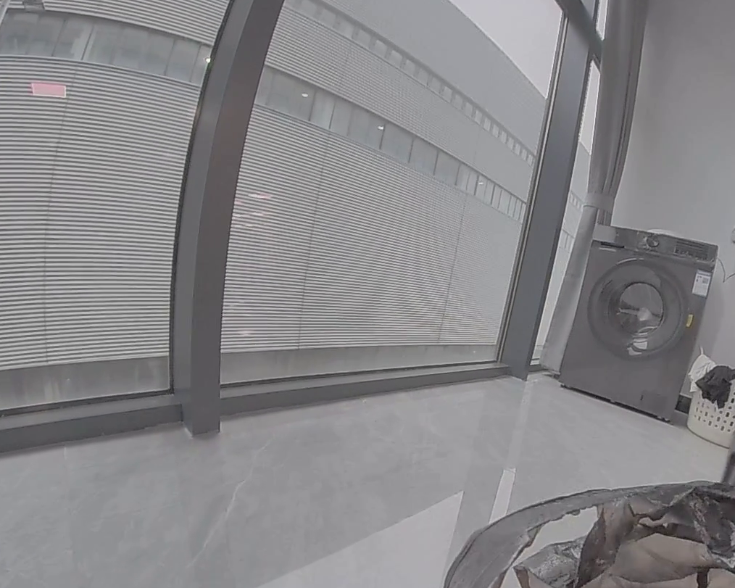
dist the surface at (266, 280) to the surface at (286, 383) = 0.27 m
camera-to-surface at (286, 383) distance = 1.00 m
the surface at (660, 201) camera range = 1.65 m
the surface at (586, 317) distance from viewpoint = 1.59 m
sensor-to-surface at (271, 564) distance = 0.40 m
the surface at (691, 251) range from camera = 1.28 m
